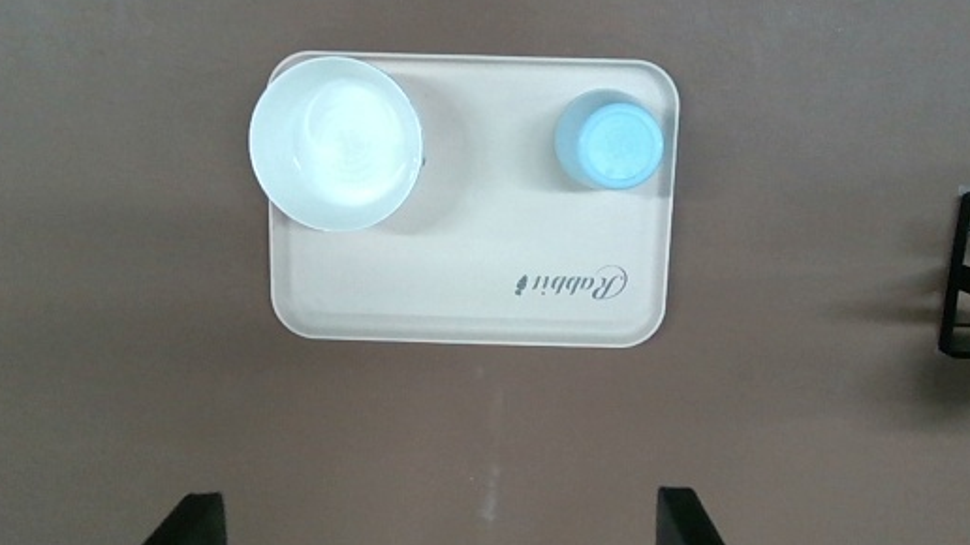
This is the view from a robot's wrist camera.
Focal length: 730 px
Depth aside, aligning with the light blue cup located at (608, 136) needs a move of 3in to the right and 4in up.
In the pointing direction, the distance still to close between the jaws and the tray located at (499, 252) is 16in.
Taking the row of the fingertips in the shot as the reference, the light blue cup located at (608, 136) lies above it.
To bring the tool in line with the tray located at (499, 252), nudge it right.
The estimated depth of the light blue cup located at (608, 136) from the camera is 18in.
